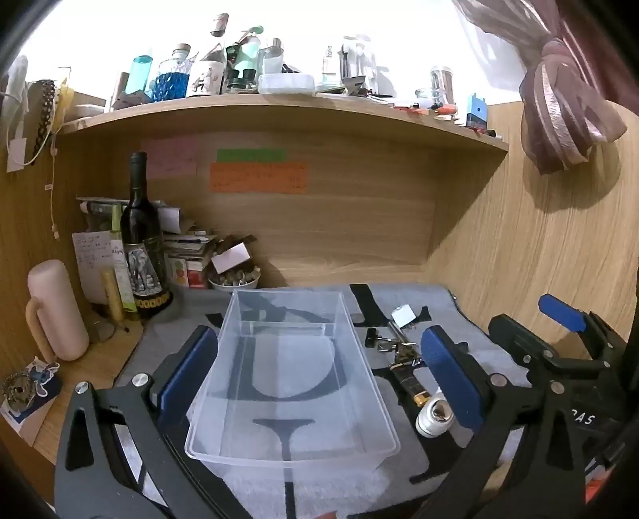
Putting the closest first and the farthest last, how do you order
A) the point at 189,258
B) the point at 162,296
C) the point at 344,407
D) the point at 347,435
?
the point at 347,435
the point at 344,407
the point at 162,296
the point at 189,258

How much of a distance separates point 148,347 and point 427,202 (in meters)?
0.644

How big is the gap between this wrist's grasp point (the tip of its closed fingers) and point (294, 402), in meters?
0.186

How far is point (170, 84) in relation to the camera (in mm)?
231

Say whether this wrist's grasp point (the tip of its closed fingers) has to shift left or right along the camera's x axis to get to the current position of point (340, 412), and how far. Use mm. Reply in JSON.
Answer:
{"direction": "right", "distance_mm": 23}

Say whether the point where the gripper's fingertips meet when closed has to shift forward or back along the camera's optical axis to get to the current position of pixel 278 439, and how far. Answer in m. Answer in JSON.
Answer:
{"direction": "forward", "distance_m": 0.071}

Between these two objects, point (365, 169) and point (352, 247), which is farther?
point (352, 247)

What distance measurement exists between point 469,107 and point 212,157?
519 millimetres

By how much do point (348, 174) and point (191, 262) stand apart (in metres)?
0.361

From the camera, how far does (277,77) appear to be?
0.703 feet

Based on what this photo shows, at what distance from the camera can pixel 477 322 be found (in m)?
0.403

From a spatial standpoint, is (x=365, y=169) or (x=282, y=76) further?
(x=365, y=169)

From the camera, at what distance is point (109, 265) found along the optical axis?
321 mm

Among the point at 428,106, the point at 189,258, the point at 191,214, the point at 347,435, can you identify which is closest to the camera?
the point at 347,435

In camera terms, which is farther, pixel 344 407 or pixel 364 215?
pixel 364 215

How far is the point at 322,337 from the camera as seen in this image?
1.238ft

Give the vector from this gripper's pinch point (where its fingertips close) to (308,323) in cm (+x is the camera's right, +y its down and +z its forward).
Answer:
(-1.9, 6.9, 24.9)

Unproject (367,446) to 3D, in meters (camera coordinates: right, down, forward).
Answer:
(0.049, 0.196, 0.196)

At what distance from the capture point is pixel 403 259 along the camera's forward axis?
0.593m

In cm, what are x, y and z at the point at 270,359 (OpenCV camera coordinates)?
(-6.9, 14.1, 31.9)

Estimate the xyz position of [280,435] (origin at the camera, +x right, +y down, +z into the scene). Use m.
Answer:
(-0.042, 0.187, 0.207)

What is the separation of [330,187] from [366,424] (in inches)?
17.35

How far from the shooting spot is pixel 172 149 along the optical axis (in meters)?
0.414

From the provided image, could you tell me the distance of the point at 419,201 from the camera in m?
0.546

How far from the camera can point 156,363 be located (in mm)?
265

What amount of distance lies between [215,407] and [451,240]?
0.537m

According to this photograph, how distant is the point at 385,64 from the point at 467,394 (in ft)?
2.088
